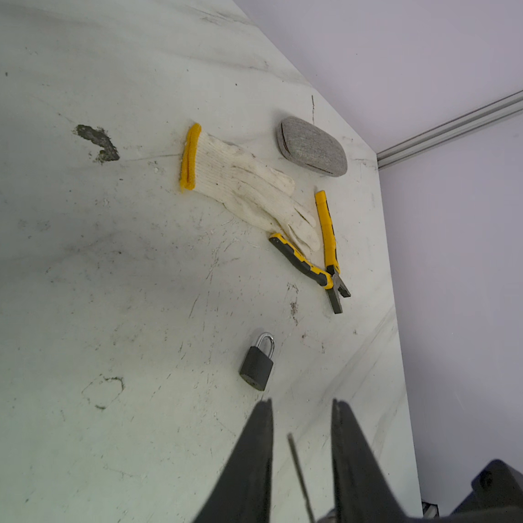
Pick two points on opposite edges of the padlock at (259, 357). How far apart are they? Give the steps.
Real size: about 5.6 cm
Edges: (250, 384), (269, 333)
Apparent size = sqrt((269 - 250)^2 + (384 - 333)^2) = 54 px
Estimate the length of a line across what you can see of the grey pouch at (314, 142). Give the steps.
Real size: about 6.4 cm
Edges: (303, 167), (321, 129)
Apparent size = sqrt((321 - 303)^2 + (167 - 129)^2) = 42 px
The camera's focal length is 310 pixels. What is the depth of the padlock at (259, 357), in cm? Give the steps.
Distance from the camera = focal length * real size / apparent size = 310 * 5.6 / 54 = 32.1 cm
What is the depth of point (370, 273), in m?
0.59
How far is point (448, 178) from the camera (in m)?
0.71
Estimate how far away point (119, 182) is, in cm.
24.3
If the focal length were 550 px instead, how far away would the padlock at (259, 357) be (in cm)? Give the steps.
Distance from the camera = focal length * real size / apparent size = 550 * 5.6 / 54 = 57.0 cm
